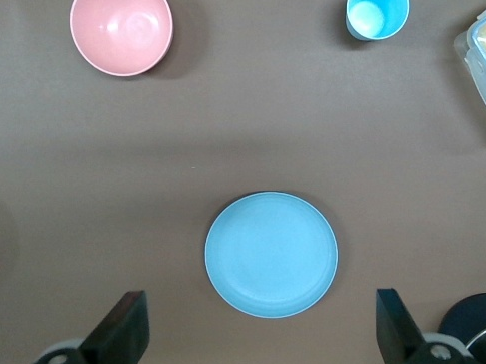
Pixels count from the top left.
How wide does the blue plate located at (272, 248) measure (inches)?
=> Approx. 7.9 in
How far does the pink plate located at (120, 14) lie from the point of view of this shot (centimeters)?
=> Approx. 54.2 cm
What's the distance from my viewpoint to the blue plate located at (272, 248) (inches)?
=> Approx. 23.6 in
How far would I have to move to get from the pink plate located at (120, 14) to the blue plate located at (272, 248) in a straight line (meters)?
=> Approx. 0.406 m
